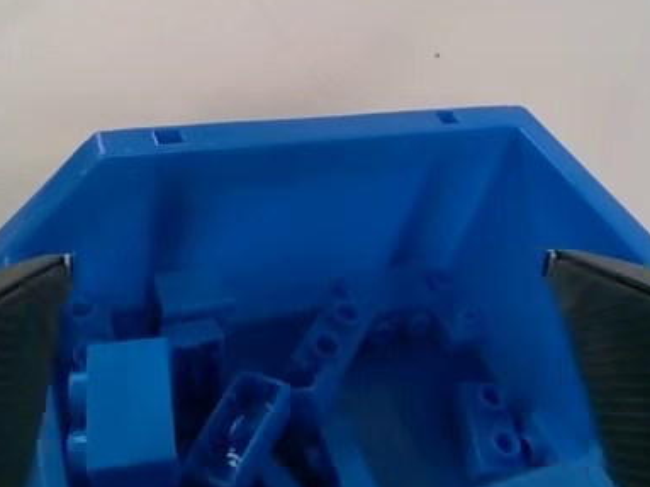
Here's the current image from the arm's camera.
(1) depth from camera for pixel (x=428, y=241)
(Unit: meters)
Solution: 0.249 m
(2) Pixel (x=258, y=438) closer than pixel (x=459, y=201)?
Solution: yes
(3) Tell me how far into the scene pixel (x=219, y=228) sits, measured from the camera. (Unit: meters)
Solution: 0.206 m
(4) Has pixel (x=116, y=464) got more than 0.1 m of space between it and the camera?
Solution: yes
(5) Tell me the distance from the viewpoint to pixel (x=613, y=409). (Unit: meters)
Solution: 0.087 m
